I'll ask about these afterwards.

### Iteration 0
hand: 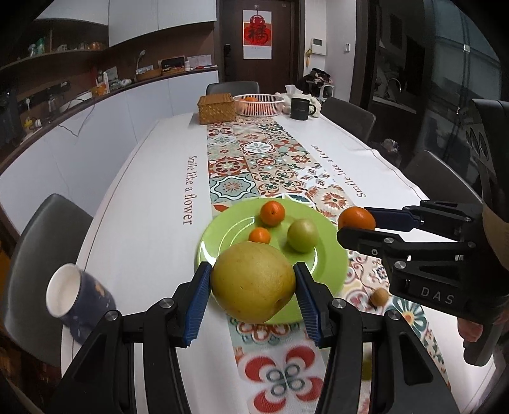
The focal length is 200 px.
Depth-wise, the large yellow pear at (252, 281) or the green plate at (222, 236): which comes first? large yellow pear

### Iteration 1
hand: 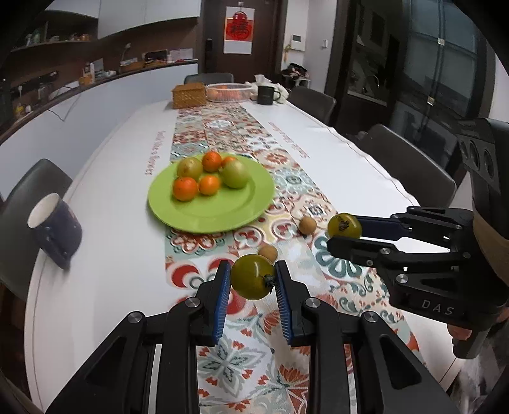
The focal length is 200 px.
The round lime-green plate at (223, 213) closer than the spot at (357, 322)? no

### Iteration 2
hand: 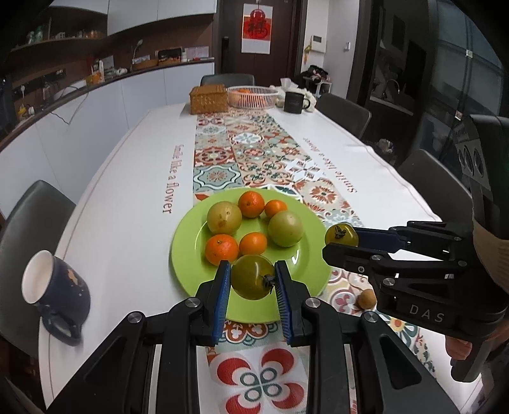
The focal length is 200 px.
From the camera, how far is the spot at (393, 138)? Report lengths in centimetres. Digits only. 190.2
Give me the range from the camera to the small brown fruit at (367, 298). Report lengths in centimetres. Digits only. 19.9

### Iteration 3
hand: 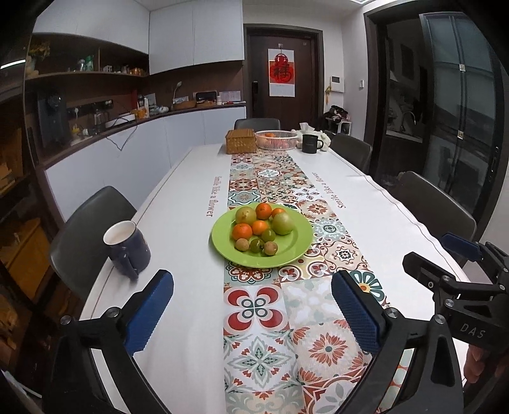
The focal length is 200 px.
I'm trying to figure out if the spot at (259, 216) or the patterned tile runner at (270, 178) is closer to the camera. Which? spot at (259, 216)
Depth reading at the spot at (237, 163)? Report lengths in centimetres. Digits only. 85.6
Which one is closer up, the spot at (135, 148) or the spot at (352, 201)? spot at (352, 201)
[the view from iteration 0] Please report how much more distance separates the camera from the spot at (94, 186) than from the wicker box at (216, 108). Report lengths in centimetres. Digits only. 20.3

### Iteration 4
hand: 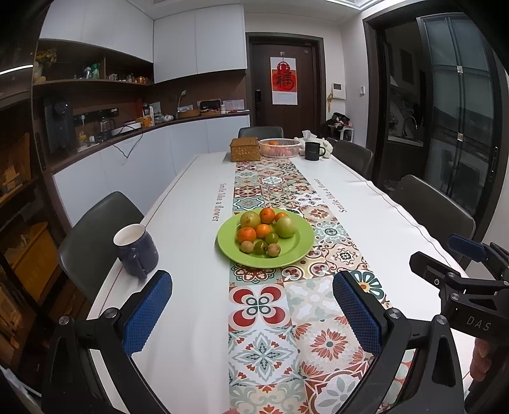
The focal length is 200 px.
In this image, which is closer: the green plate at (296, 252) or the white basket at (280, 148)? green plate
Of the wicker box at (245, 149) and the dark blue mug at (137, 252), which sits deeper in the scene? wicker box
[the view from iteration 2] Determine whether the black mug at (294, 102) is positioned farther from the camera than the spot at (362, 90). no
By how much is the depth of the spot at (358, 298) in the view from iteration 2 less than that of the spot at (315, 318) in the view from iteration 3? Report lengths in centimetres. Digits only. 4.5
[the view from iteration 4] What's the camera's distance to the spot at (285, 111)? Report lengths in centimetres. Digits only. 224.9
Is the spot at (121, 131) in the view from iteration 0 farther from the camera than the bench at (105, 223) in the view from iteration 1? yes
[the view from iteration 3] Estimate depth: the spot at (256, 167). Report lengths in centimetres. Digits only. 80.4
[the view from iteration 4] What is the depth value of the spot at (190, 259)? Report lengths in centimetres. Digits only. 40.9
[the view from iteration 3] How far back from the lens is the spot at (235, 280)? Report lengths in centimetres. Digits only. 33.8
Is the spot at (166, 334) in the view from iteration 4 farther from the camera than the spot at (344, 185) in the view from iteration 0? no
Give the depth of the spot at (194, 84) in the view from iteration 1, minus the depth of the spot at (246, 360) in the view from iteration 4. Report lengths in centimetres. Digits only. 62.2
